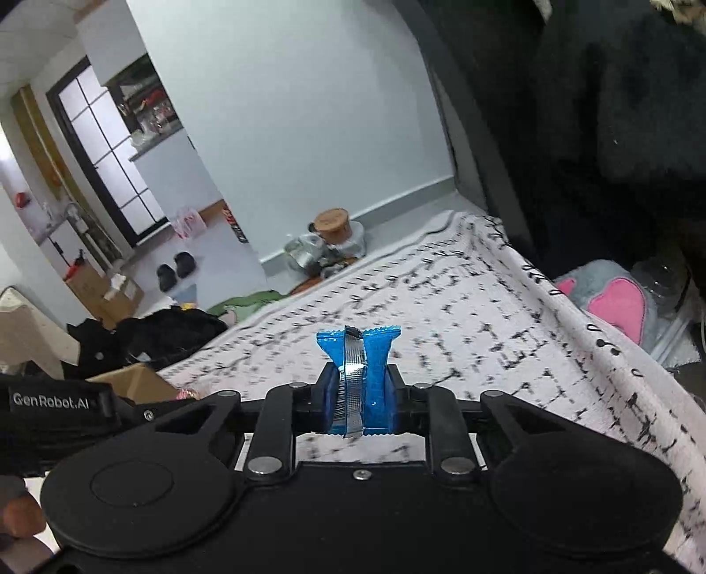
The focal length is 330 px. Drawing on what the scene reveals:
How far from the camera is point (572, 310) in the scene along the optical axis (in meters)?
0.192

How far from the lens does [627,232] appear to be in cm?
19.1

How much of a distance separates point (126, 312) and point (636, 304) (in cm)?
209.5

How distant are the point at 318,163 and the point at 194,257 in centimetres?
114.0

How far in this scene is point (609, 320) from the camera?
0.614 feet

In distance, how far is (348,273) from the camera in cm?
40.2

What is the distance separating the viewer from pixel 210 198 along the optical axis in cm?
224.1

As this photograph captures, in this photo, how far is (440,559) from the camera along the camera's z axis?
0.034 metres

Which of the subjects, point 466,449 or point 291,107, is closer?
point 466,449

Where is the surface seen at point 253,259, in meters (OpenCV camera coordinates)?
(-0.529, -0.146, 1.539)

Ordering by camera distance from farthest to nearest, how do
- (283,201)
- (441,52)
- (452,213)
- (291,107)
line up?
(283,201) > (291,107) > (452,213) > (441,52)

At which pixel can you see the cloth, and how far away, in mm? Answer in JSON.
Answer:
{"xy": [441, 318], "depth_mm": 291}

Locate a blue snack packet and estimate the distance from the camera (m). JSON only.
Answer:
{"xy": [359, 375], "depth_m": 0.127}

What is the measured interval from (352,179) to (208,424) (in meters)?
1.290

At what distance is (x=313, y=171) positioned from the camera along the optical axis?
3.968 ft

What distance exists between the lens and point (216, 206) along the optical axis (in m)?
2.281

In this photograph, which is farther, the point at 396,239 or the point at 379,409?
the point at 396,239

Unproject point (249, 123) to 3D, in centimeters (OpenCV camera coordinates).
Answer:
(-41.1, -60.1, 103.7)

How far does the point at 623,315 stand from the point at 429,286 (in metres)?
0.186
